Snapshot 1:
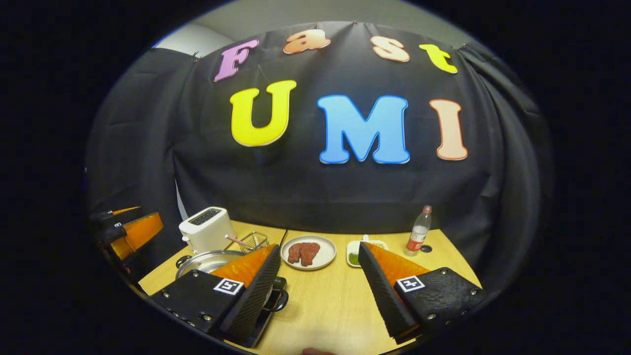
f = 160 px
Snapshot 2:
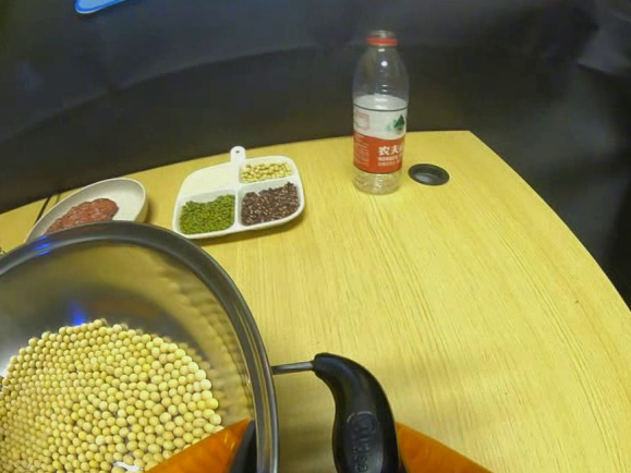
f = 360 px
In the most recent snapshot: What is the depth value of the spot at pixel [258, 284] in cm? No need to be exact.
Approximately 33 cm

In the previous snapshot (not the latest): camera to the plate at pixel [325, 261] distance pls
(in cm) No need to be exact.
Approximately 50 cm

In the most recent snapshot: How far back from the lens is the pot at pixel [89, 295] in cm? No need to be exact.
Approximately 19 cm

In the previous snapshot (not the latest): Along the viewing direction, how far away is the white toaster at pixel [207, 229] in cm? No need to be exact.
Approximately 44 cm

